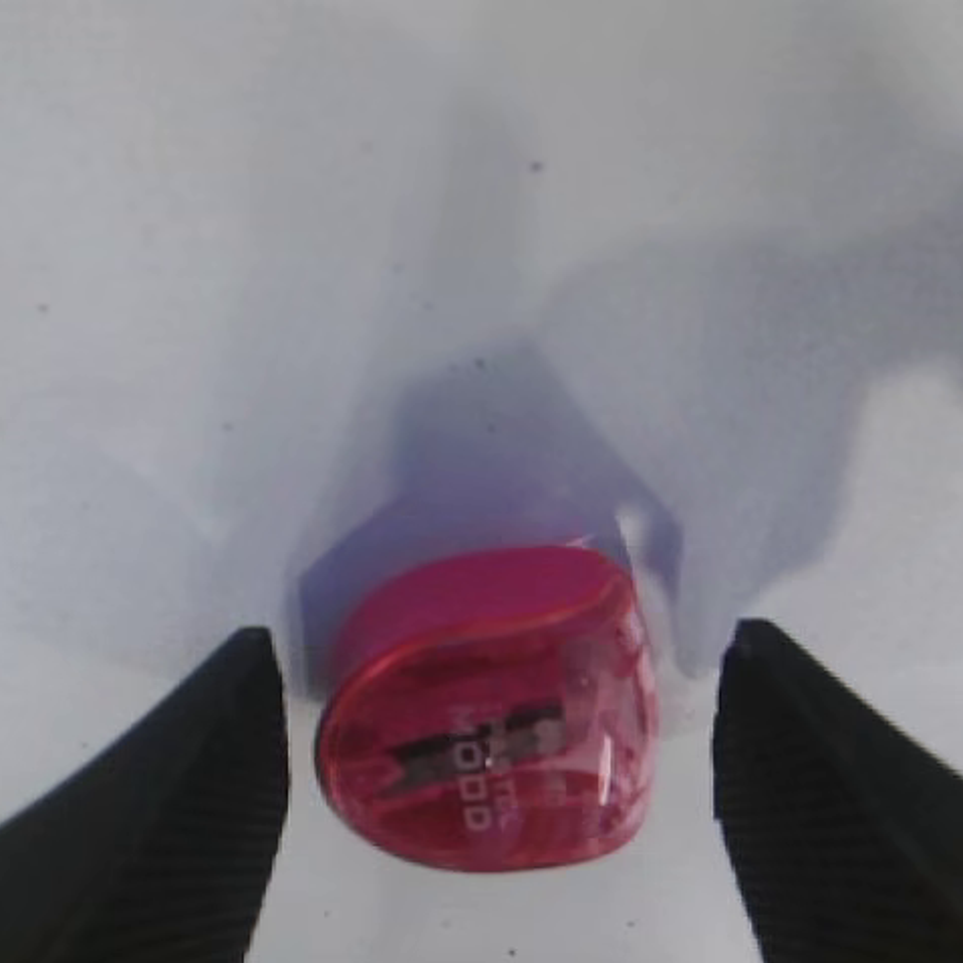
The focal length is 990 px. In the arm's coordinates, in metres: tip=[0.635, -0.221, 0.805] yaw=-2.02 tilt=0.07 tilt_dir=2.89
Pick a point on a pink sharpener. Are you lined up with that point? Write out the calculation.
Pink sharpener: at (484, 734)
Going straight down, the gripper lands at: (495, 652)
Gap right in the picture ≈ -0.002 m
Gap up in the picture ≈ -0.004 m
Picture right, in the arm's axes = (cos(yaw), sin(yaw)) = (cos(-2.02), sin(-2.02)) = (-0.434, -0.901)
Picture up, in the arm's axes = (-sin(yaw), cos(yaw)) = (0.901, -0.434)
Move = gap right × picture right + gap up × picture up = -0.002 × (-0.434, -0.901) + (-0.004) × (0.901, -0.434) = (-0.003, 0.004) m
Target = tip + move = (0.635, -0.221) + (-0.003, 0.004) = (0.632, -0.217) m
Distance to move = √((-0.003)² + 0.004²) = 0.005 m
Lined up (within 0.02 m)? 0.005 < 0.02, so yes
